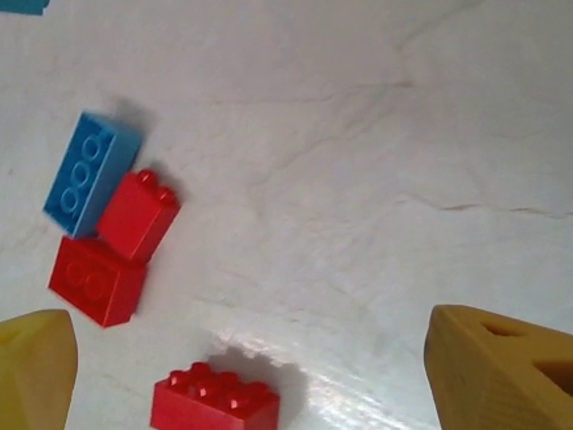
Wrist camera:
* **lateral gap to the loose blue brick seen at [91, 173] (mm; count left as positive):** 83
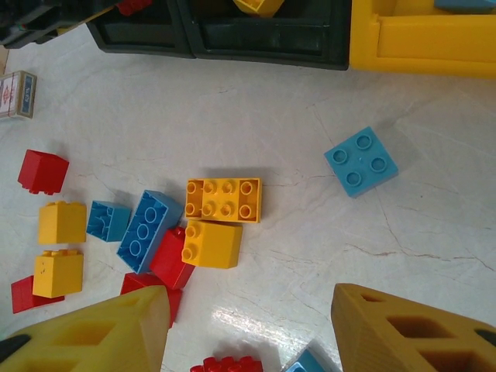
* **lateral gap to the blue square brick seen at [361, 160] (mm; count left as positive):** -68
